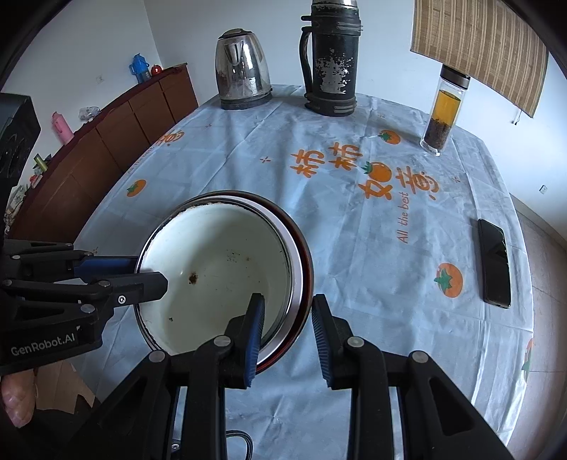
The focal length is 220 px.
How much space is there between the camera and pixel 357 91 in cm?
136.5

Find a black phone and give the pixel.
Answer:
[494, 262]

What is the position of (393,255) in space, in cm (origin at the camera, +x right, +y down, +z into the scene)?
(14.6, 1.6, 27.0)

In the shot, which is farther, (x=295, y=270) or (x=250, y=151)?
(x=250, y=151)

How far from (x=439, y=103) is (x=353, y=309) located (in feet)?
1.454

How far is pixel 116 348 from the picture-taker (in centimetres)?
21.6

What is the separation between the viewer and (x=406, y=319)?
224mm

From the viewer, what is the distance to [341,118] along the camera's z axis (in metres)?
0.463

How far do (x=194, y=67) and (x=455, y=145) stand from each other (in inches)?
97.14

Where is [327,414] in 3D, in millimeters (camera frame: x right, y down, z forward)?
(45, 185, 178)

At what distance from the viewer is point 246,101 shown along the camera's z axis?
0.506m

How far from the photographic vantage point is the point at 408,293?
0.787ft

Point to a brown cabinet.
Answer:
(106, 141)

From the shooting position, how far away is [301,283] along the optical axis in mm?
113

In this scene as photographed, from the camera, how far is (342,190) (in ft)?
1.092

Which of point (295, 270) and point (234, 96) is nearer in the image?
point (295, 270)

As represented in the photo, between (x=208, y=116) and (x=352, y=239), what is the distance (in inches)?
20.83

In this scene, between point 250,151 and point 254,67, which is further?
point 254,67

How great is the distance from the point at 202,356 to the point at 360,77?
188.1cm
